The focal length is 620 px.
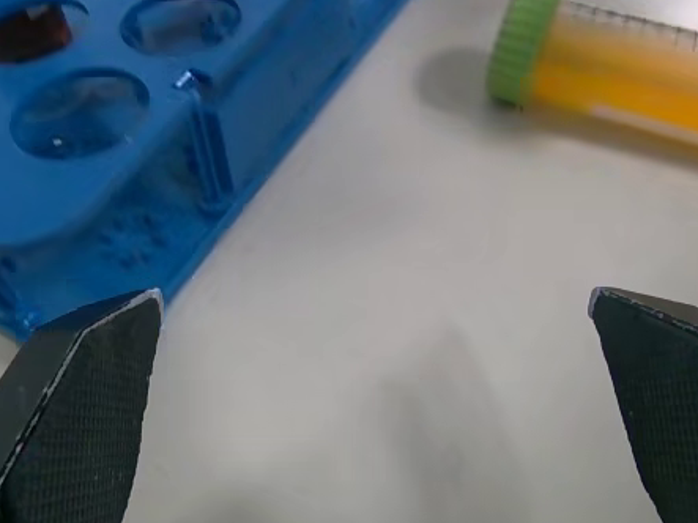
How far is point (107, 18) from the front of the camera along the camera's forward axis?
0.140 metres

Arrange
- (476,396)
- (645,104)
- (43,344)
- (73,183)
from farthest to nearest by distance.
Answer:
(645,104) > (476,396) > (73,183) > (43,344)

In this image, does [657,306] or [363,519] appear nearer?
[657,306]

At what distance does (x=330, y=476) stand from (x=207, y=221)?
0.230 feet

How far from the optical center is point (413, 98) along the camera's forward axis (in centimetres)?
19.3

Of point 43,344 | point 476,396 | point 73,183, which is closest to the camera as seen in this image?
point 43,344

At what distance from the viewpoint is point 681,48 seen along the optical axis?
16.9 centimetres

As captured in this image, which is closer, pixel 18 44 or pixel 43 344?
pixel 43 344

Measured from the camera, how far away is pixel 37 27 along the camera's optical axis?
0.500 feet

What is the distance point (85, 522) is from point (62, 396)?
0.016 meters

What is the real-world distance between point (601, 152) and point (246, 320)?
11.0 centimetres

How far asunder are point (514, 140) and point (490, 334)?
0.066m

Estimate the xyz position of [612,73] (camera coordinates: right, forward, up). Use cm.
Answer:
(7.1, 17.1, 5.1)

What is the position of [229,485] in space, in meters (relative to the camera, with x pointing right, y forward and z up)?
(-0.024, 0.122, -0.044)

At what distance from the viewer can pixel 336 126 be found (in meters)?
0.185

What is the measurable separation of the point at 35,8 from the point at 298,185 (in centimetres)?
8.0

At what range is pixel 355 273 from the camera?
153 millimetres

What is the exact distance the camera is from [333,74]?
0.622 ft

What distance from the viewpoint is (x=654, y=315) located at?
8.5cm

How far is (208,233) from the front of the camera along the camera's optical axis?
0.155 meters

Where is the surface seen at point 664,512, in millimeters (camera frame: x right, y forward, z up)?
(42, 84, -33)

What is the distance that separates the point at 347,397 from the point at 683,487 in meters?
0.068

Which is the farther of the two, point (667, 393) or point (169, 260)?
point (169, 260)
